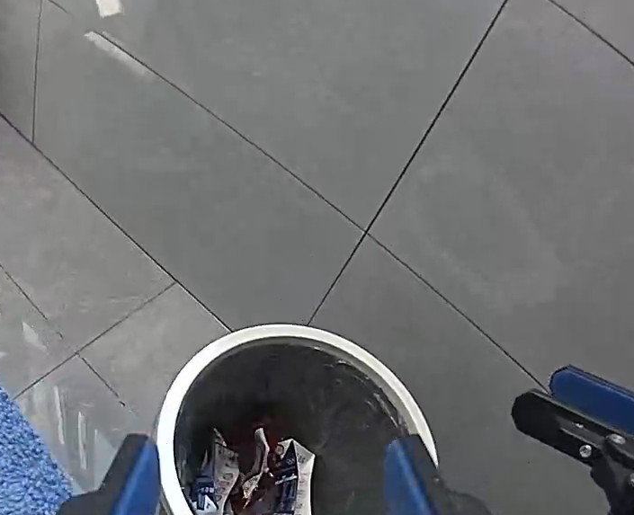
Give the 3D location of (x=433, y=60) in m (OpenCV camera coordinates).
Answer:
(0.101, -0.168, 0.444)

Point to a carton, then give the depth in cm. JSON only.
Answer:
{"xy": [290, 502], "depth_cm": 53.6}

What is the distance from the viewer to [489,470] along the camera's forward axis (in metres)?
0.635

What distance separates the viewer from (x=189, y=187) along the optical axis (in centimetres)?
70.9

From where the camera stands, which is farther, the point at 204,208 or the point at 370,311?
the point at 204,208

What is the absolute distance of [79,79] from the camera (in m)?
0.735

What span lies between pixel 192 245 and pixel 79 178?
26.9cm

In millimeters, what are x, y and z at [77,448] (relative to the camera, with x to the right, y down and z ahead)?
(-297, 237, 615)

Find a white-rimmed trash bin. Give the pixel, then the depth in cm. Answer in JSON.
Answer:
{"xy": [183, 416], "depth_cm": 43.2}

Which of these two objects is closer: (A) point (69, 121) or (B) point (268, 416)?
(B) point (268, 416)

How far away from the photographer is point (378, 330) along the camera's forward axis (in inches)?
25.13

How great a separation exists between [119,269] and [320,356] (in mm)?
425

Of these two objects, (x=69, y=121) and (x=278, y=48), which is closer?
(x=278, y=48)

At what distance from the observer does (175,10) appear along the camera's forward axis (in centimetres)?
57.0

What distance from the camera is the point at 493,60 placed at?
414 mm

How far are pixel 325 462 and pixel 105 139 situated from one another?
54.9 cm

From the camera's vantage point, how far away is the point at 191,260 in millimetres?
785

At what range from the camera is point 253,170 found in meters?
0.629

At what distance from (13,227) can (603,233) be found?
0.804m
